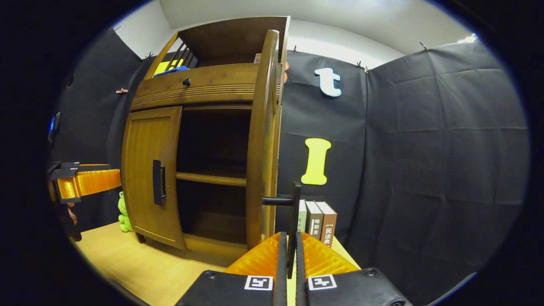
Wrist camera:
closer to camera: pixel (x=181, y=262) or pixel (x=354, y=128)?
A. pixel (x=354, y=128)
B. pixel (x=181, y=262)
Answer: B
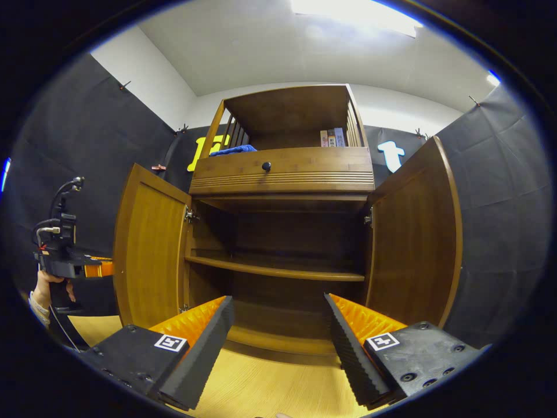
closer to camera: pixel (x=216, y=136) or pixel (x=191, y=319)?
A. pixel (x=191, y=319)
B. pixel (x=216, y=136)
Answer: A
